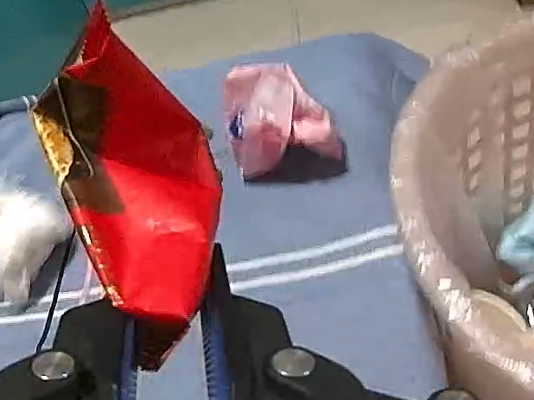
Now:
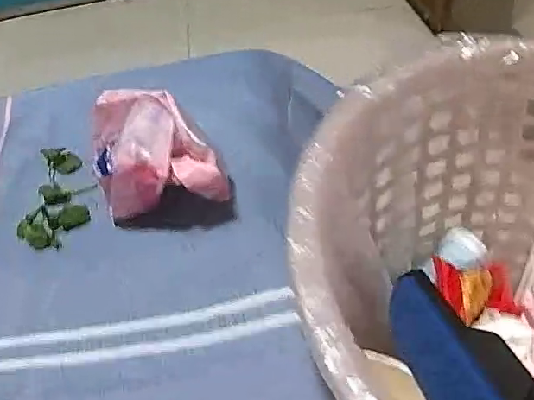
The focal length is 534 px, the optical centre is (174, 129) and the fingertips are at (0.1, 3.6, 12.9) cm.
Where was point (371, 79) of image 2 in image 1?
[458, 48]
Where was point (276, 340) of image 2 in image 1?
[383, 268]
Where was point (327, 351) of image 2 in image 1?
[424, 260]
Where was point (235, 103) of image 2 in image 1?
[345, 76]
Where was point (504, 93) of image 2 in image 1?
out of view
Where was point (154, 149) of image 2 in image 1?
[278, 114]
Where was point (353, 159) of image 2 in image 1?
[446, 118]
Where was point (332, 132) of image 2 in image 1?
[425, 92]
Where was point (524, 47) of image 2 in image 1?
out of view
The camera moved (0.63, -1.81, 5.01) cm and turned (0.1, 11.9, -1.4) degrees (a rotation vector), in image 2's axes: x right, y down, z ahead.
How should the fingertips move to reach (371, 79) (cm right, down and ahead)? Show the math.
Match in image 1: (458, 48)
Lens distortion: too large to triangulate
Depth ≈ 26.2 cm
Right of the camera ≈ 10.2 cm
Down from the camera ≈ -2.6 cm
From the fingertips = (right, down, depth) − fingertips = (10.2, -2.6, 26.2) − (0.1, 3.6, 12.9) = (10.1, -6.2, 13.3) cm
Would closing now pinch that exact spot? no
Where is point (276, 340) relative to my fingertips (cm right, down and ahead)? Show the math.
Match in image 1: (383, 268)
Lens distortion: noticeable, but triangulation still works here
With the camera's turn undone = (383, 268) rotated by (-0.1, -11.9, 1.4) degrees = (260, 265)
Disparity in y = 265 − 340 = -75 px
Pixels from centre = 265 − 129 = 136 px
Depth = (focal length × move down − pixels from centre × move ahead) / disparity = (534 × (-1.81) − 136 × 5.01) / (-75) = (-966.54 − 681.36) / (-75) = -1647.9 / (-75) = 22.0 cm
Right of the camera ≈ 4.5 cm
Down from the camera ≈ 9.4 cm
From the fingertips = (right, down, depth) − fingertips = (4.5, 9.4, 22.0) − (0.1, 3.6, 12.9) = (4.4, 5.8, 9.1) cm
Would closing now pinch that exact spot? no
